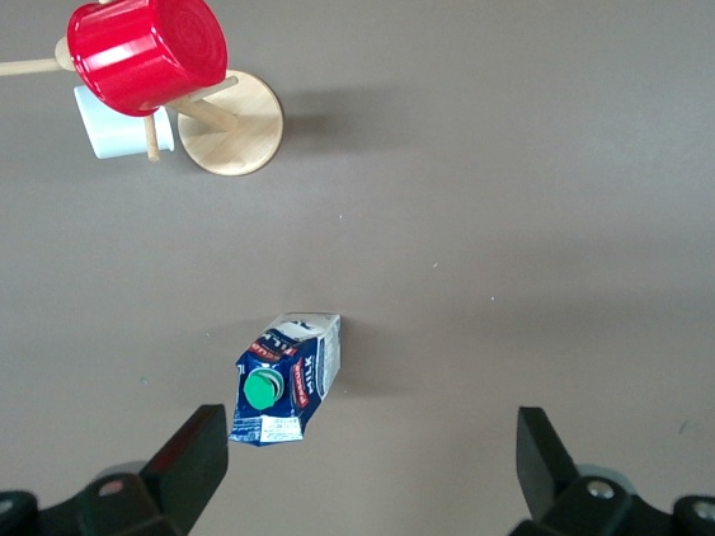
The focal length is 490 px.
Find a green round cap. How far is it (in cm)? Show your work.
Pixel: (259, 390)
Edges: (249, 401), (277, 373)
Size in the image = √((277 - 249)² + (401 - 373)²) = 40 px
True size ≈ 3.3 cm
Distance from the camera = focal length × true size / size in the image = 490 × 3.3 / 40 = 40.4 cm
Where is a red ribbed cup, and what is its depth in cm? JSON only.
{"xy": [147, 45], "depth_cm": 29.6}
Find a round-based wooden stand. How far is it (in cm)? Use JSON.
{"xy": [230, 125], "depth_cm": 57.7}
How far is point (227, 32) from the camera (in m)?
0.590
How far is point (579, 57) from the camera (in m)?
0.587
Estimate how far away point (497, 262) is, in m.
0.613
